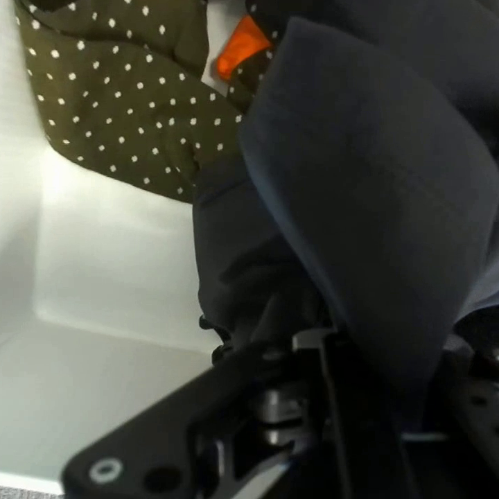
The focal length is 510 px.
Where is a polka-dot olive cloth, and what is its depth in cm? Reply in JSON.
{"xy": [125, 103], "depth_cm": 28.6}
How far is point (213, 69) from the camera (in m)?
0.310
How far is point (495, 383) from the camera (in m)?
0.113
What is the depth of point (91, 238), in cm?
35.0
